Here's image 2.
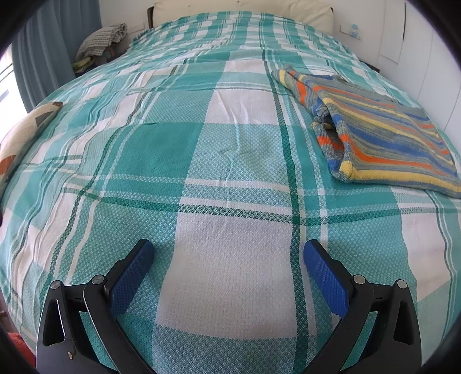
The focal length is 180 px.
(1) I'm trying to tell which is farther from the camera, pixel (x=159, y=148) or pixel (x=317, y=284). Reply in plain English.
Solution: Of pixel (x=159, y=148) and pixel (x=317, y=284), the more remote from the camera is pixel (x=159, y=148).
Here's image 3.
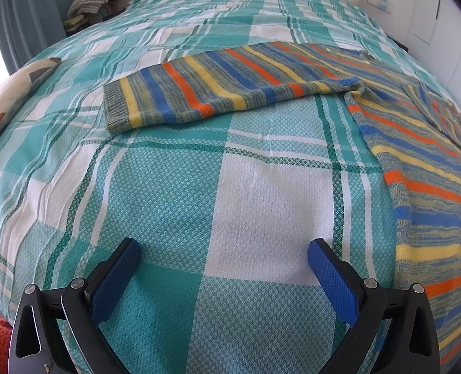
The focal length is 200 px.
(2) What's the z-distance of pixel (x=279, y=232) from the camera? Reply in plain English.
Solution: From the viewpoint of this photo, pixel (x=279, y=232) is 9.8 centimeters away.
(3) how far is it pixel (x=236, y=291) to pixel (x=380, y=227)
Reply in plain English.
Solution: distance from pixel (x=236, y=291) to pixel (x=380, y=227) is roughly 9.2 centimeters
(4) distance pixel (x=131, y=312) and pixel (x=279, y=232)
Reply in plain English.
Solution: Measured in 3D, the distance from pixel (x=131, y=312) to pixel (x=279, y=232) is 8.6 centimeters.
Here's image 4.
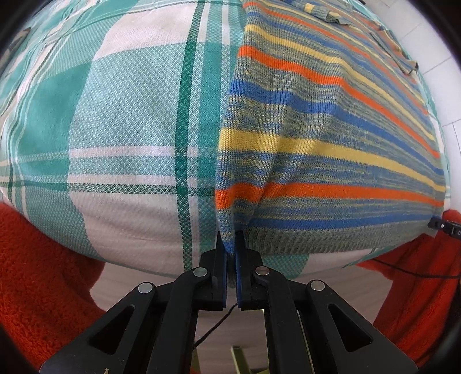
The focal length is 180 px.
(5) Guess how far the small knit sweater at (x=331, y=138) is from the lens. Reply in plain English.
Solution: The range from the camera to the small knit sweater at (x=331, y=138) is 10.2 centimeters.
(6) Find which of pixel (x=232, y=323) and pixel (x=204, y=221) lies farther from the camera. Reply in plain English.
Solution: Checking pixel (x=232, y=323) against pixel (x=204, y=221), the farther from the camera turns out to be pixel (x=232, y=323).
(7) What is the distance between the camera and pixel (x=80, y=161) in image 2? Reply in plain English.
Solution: Pixel (x=80, y=161) in image 2 is at a depth of 14.0 centimeters.
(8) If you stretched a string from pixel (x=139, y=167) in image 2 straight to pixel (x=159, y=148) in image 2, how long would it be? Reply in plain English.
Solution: Taking depth into account, pixel (x=139, y=167) in image 2 and pixel (x=159, y=148) in image 2 are 2.4 centimeters apart.
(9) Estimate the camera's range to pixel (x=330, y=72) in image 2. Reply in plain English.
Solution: Pixel (x=330, y=72) in image 2 has a depth from the camera of 27.7 centimeters.
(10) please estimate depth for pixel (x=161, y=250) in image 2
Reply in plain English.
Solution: Measured from the camera, pixel (x=161, y=250) in image 2 is 9.2 centimeters away.
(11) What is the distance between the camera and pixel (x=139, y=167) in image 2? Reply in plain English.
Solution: Pixel (x=139, y=167) in image 2 has a depth from the camera of 13.0 centimeters.
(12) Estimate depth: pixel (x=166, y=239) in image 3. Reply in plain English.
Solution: The photo places pixel (x=166, y=239) in image 3 at a depth of 9.6 centimeters.
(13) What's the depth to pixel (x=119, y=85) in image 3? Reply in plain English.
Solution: Along the camera's viewing axis, pixel (x=119, y=85) in image 3 is 16.8 centimeters out.
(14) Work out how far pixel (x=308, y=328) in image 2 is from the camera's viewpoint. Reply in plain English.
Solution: The photo places pixel (x=308, y=328) in image 2 at a depth of 6.2 centimeters.
